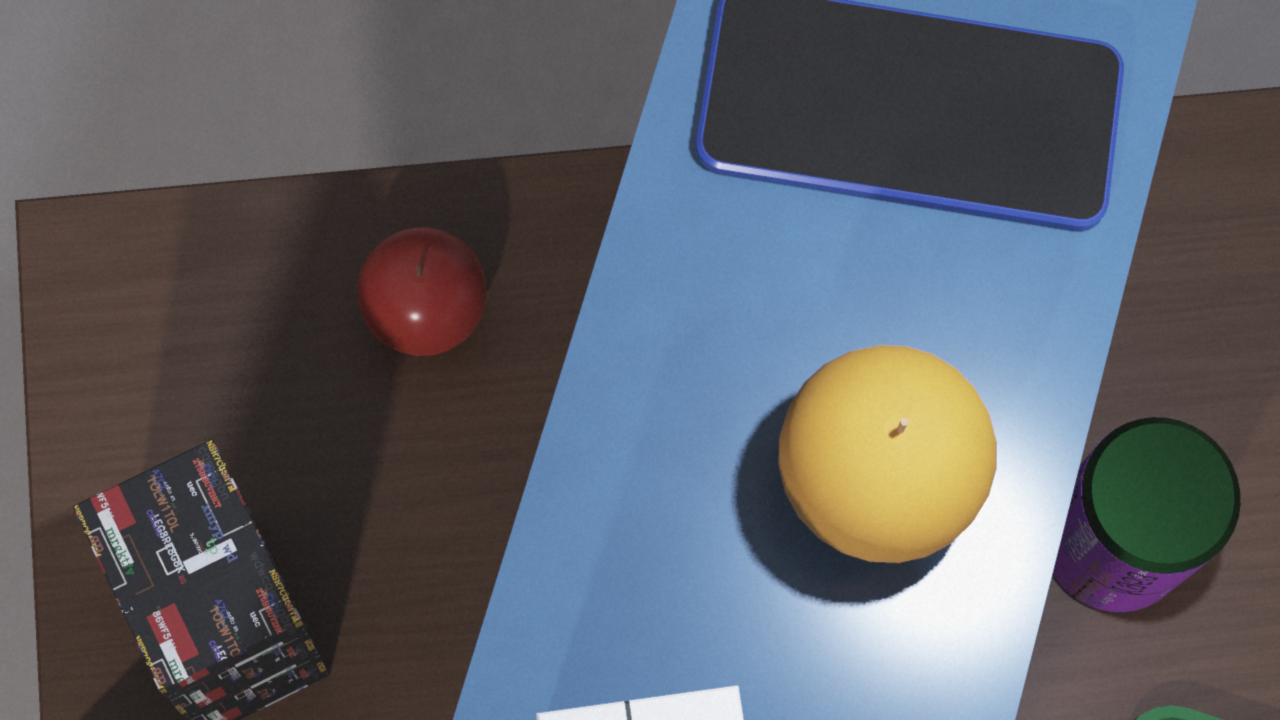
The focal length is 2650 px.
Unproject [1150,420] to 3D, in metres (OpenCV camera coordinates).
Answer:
(0.237, 0.028, 1.231)

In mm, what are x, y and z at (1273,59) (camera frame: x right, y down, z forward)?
(564, -268, 2361)

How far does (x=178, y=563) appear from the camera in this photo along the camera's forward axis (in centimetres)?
114.6

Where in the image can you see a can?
(1146,514)

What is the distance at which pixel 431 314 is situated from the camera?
128.8cm

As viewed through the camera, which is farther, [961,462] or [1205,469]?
[1205,469]

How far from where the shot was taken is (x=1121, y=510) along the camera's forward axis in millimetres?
1216

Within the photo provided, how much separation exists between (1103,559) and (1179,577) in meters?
0.04

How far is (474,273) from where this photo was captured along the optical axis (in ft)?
4.27

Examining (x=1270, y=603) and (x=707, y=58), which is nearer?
(x=707, y=58)

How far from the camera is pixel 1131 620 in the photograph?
4.314 ft

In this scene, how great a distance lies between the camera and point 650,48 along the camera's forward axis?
234.3 cm

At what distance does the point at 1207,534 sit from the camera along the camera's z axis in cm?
121.5

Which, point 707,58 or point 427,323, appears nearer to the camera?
point 707,58

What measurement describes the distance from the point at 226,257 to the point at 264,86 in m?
1.00

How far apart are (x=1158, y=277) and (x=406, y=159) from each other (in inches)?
41.86

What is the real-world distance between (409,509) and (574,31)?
109.2 cm

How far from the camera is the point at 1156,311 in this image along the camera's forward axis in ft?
4.46
